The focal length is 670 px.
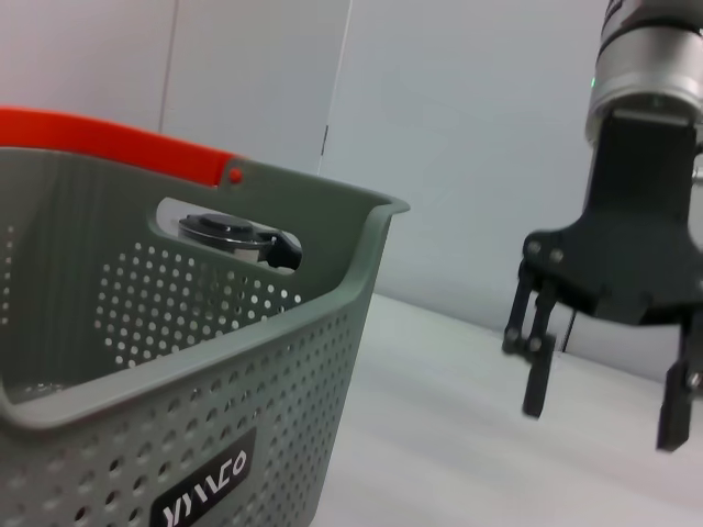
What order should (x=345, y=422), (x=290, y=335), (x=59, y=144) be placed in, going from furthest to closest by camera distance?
(x=345, y=422) → (x=59, y=144) → (x=290, y=335)

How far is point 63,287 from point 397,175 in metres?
0.541

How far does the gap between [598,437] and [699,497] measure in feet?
0.308

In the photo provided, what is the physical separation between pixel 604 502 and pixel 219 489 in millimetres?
348

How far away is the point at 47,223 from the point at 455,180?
557mm

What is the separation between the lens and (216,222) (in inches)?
22.43

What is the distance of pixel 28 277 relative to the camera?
17.25 inches

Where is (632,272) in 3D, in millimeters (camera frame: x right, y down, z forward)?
(134, 2, 314)

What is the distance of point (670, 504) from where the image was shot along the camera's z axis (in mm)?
497

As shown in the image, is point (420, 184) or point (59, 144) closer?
point (59, 144)

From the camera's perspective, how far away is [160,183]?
0.434m

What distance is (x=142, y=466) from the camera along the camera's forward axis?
18.8cm

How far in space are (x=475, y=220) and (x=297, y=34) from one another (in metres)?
0.319

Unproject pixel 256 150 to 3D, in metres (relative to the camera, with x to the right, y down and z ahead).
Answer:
(-0.102, -0.136, 0.774)

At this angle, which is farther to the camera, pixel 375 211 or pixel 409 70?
pixel 409 70

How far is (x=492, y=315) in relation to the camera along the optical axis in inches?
34.41

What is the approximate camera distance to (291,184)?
39.8cm

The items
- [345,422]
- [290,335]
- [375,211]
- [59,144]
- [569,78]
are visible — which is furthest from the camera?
[569,78]

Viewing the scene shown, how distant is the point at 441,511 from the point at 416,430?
0.346 feet

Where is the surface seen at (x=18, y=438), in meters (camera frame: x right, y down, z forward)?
(-0.069, 0.036, 0.143)

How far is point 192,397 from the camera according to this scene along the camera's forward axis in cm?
20.2

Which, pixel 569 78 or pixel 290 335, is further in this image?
pixel 569 78

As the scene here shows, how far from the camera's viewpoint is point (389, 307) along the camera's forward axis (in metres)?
0.855
